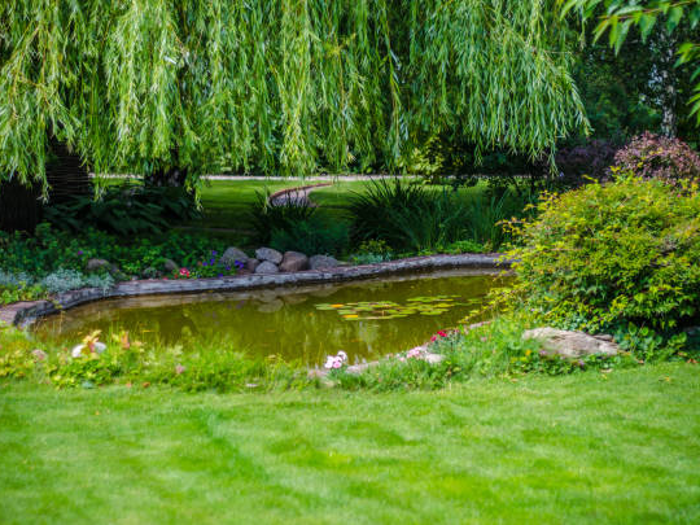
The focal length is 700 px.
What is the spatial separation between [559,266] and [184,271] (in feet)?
18.6

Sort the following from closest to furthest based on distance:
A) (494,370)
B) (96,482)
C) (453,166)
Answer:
(96,482), (494,370), (453,166)

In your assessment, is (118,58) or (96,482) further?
(118,58)

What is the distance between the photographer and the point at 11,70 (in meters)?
5.70

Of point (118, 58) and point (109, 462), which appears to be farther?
point (118, 58)

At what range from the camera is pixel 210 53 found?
5599 mm

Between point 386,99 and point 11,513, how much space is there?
198 inches

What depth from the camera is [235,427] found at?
404 centimetres

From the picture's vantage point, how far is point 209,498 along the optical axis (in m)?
3.13

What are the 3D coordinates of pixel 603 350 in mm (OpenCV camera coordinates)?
(2017, 702, 5541)

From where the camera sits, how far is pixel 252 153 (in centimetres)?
610

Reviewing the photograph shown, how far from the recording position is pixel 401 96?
684cm

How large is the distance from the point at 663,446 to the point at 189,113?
4.26m

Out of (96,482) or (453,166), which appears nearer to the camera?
(96,482)

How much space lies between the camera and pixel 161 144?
5.28 meters

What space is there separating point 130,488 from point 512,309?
14.8 feet

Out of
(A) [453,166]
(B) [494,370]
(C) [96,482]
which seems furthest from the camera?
(A) [453,166]

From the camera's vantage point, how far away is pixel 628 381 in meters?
4.92

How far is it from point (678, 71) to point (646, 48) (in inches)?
43.9

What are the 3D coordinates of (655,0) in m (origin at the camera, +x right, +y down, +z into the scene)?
(1.40, -1.20, 3.20)

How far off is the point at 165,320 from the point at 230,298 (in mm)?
1405

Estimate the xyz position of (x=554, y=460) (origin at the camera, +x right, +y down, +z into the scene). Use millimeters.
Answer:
(1035, 1005, 3532)

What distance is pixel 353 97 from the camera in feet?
20.6
